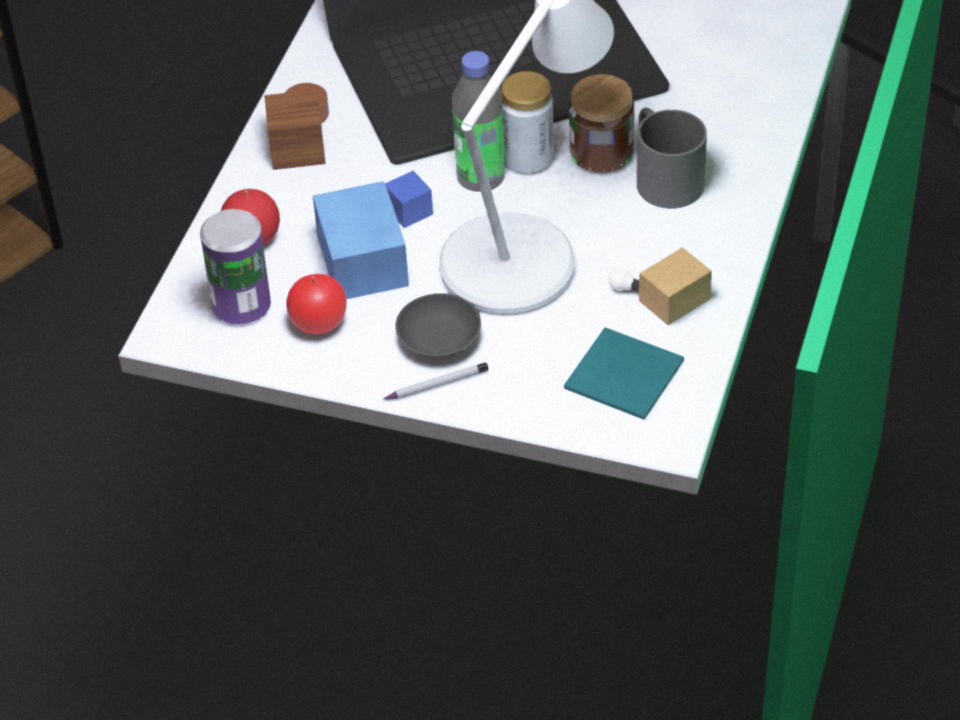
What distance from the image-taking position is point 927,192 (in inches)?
155.58

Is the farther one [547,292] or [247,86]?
[247,86]

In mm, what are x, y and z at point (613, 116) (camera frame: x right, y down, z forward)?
(152, -278, 2676)

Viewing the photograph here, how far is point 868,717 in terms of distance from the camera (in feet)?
10.67

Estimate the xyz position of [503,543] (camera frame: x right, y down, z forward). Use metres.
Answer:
(0.035, 0.272, 3.479)

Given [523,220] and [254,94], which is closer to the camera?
[523,220]

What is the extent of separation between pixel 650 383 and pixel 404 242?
31.5 centimetres

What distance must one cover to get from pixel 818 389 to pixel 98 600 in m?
1.48

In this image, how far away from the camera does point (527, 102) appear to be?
2662 millimetres

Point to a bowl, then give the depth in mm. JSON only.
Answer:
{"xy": [438, 325], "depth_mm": 2580}

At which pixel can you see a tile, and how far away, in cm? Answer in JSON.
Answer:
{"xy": [624, 373], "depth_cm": 252.0}

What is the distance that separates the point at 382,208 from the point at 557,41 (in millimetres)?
286

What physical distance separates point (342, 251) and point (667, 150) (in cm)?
42.1

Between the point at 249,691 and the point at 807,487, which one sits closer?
the point at 807,487

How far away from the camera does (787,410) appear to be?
363.5 cm

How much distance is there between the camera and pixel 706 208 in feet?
8.84

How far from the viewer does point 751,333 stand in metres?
3.75

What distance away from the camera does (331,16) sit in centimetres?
288.8

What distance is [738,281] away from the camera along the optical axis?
2.62m
